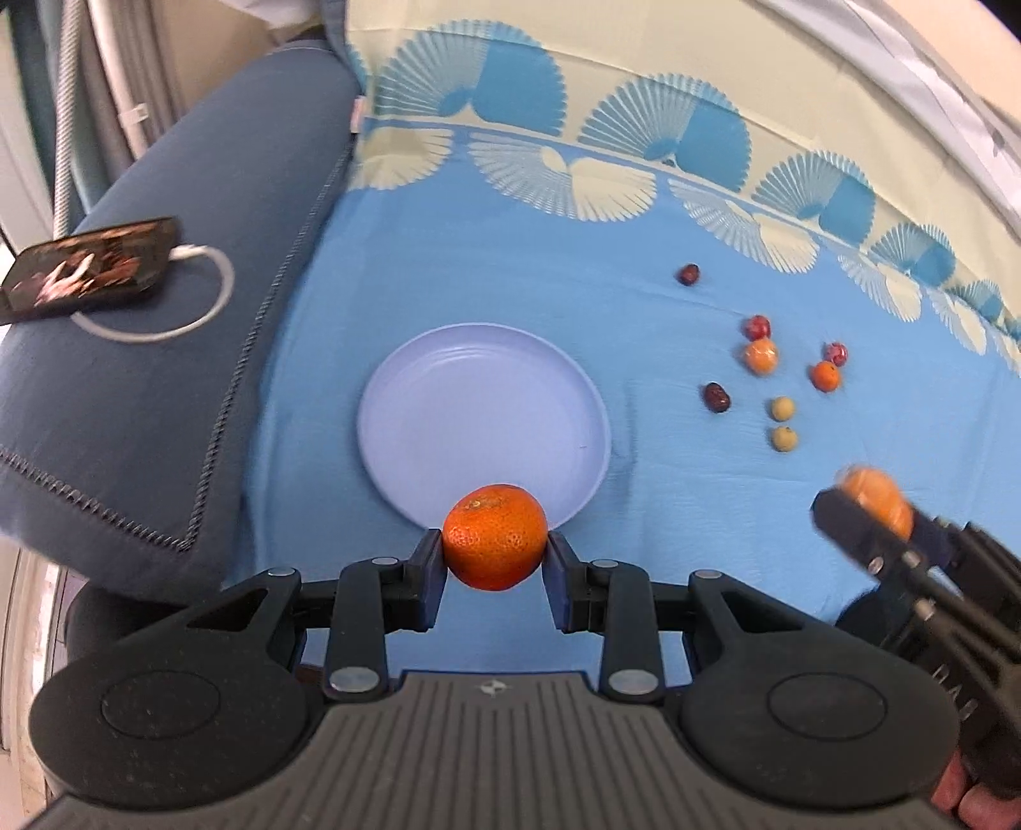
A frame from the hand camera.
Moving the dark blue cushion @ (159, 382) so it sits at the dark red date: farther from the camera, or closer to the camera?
farther
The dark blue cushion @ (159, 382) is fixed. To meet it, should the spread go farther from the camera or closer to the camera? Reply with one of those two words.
closer
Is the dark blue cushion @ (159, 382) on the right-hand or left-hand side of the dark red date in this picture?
left
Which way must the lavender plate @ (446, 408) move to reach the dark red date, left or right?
right
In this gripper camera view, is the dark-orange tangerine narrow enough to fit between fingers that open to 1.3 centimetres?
No.
